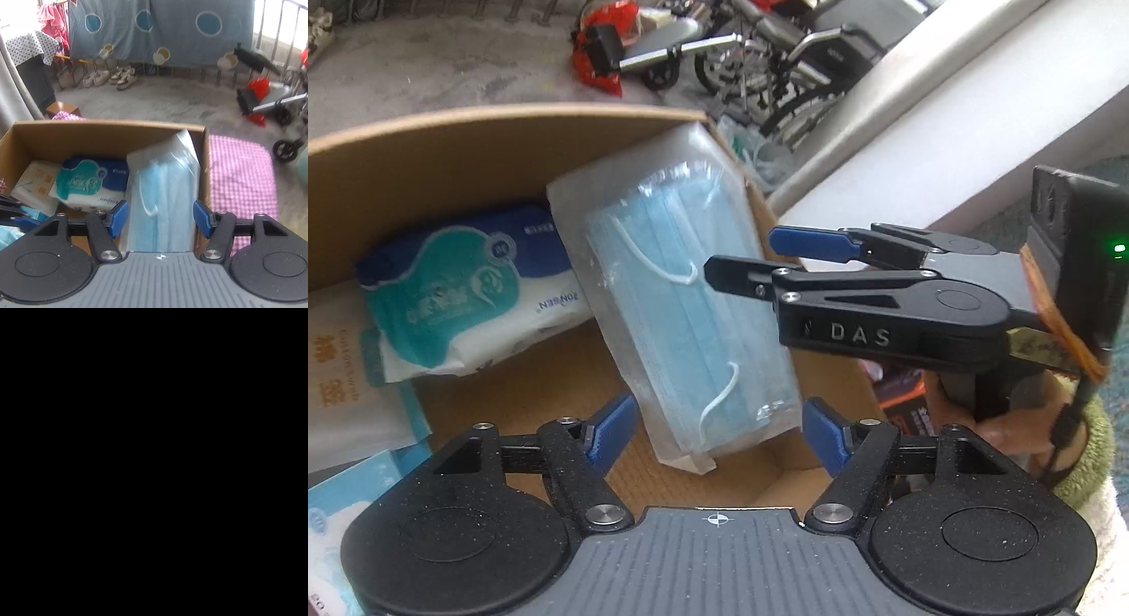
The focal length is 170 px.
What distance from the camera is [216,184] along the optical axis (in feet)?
0.941

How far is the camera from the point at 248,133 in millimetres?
1024

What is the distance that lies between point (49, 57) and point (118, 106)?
0.779 meters

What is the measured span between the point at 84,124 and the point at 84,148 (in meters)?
0.053

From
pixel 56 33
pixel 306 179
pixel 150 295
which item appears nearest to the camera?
pixel 150 295

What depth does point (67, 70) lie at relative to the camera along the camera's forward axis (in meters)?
1.665

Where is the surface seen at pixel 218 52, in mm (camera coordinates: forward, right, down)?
(1184, 504, -823)

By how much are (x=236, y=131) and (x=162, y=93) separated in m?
0.649

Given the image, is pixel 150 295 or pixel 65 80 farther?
pixel 65 80

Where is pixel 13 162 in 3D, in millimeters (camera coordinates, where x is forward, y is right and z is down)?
(281, -294, 14)

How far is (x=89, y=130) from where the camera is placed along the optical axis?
0.771 feet

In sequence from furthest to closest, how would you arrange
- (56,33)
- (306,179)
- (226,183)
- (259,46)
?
(56,33) > (259,46) > (306,179) > (226,183)

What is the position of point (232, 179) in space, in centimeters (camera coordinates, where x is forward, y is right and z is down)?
(29.1, 13.8, 4.5)

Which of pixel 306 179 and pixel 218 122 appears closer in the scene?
pixel 306 179

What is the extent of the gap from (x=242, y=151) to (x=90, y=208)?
303 mm

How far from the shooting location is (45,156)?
1.008ft

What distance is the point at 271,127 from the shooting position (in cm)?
105.1

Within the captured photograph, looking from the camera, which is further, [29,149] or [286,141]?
[286,141]

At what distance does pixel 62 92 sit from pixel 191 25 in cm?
136.8

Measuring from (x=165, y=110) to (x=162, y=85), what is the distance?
0.391 m

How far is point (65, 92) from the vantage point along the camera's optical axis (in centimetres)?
158.3

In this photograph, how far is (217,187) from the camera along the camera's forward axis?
0.928ft

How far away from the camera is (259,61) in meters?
0.736
